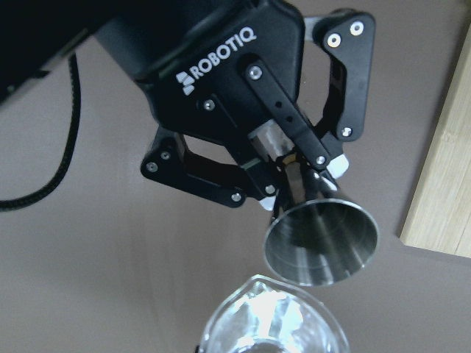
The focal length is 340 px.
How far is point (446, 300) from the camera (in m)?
0.465
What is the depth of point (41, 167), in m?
0.481
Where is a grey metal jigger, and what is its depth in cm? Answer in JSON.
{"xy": [321, 239], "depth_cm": 16.7}
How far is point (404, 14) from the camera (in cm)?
37.7
